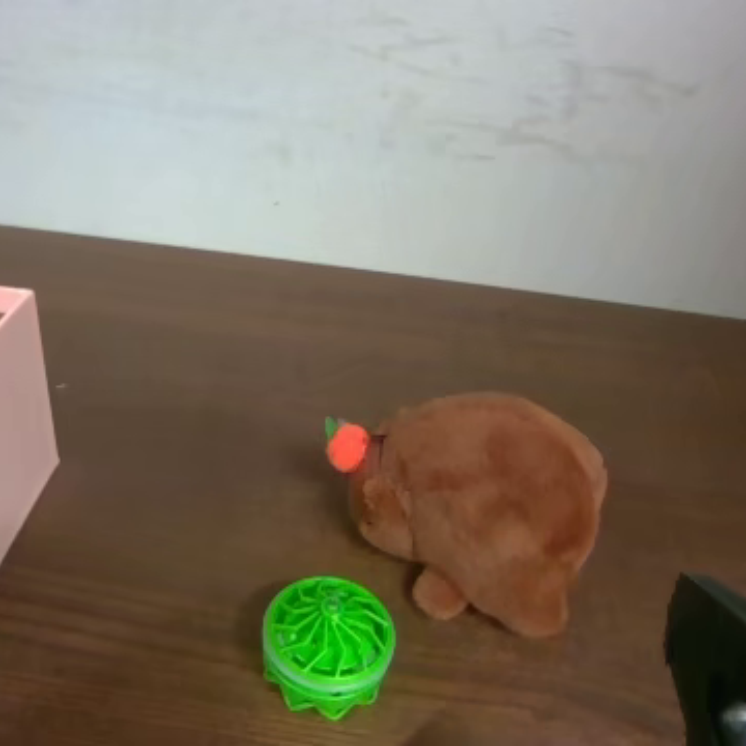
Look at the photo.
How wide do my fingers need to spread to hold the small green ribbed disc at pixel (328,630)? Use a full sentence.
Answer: The estimated width of the small green ribbed disc at pixel (328,630) is 1.9 inches.
